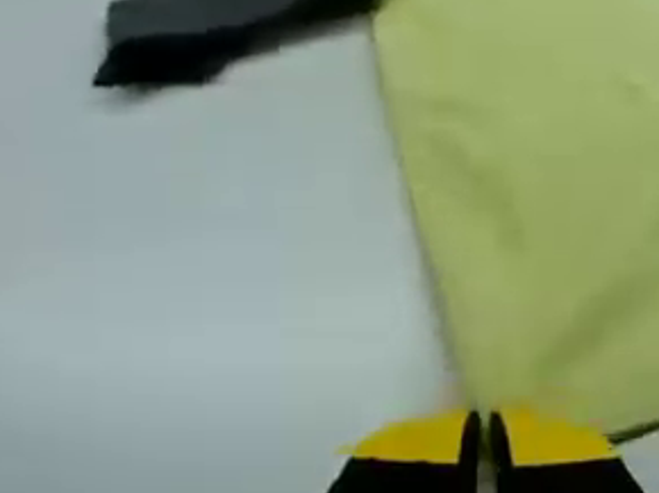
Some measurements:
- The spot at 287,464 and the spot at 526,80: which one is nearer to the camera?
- The spot at 287,464
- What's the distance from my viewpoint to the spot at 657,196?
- 15.9 cm
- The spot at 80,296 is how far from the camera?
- 17.9 cm
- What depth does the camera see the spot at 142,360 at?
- 16.0 cm
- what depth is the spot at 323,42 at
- 24.8 cm
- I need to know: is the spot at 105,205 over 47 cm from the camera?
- No
